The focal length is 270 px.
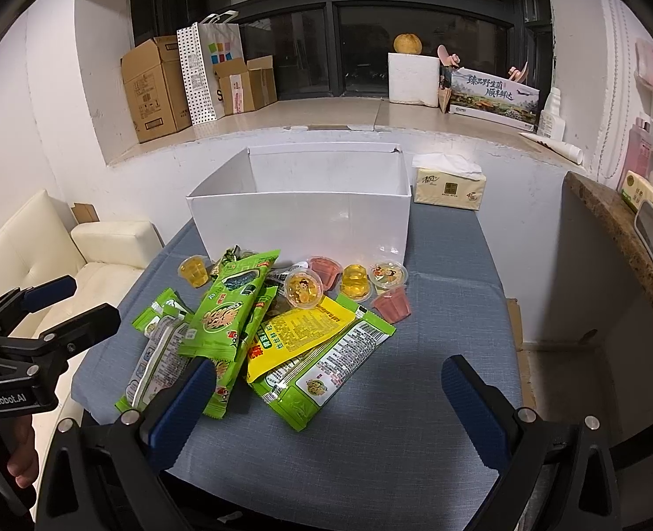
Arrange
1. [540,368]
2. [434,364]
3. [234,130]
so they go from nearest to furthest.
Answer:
[434,364]
[234,130]
[540,368]

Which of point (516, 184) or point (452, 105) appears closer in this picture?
point (516, 184)

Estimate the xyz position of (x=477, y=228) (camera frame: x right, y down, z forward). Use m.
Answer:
(0.267, -0.068, 0.424)

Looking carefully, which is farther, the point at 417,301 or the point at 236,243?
the point at 236,243

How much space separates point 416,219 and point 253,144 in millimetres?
402

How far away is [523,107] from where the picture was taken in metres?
0.56

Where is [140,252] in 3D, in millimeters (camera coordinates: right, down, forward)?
(-651, -56, 789)

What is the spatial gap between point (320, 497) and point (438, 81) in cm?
97.7

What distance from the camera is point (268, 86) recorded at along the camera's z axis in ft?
2.79

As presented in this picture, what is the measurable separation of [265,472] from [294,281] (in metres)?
0.20

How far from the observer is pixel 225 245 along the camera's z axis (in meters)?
0.37

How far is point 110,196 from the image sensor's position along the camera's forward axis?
0.77 m

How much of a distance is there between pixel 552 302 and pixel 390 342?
0.77 metres

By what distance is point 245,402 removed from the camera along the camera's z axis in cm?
23.2

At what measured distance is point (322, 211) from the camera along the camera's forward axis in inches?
11.83

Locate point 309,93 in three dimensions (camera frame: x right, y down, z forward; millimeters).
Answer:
(-69, -700, 940)

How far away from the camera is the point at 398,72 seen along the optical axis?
2.194 feet

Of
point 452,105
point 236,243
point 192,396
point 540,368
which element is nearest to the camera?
point 192,396

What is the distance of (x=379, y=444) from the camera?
0.20 m

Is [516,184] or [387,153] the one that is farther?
[516,184]

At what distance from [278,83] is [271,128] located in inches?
23.61

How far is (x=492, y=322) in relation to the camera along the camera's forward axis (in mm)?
279

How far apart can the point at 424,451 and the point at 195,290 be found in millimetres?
348
